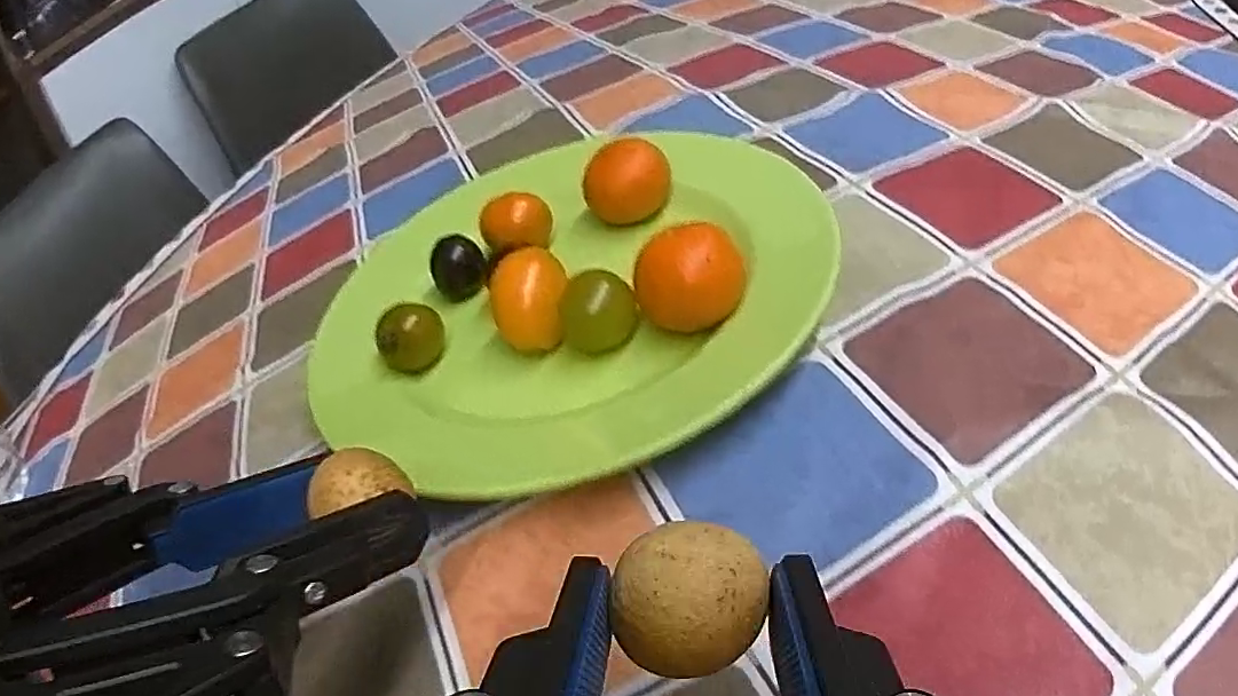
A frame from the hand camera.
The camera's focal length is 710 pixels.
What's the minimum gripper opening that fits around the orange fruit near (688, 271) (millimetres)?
38mm
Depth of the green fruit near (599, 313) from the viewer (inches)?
9.5in
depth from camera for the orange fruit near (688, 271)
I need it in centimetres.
23.2cm
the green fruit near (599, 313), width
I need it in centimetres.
2.6cm
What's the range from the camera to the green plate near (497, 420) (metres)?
0.239m
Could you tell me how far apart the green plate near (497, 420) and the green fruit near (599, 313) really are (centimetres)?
5.2cm
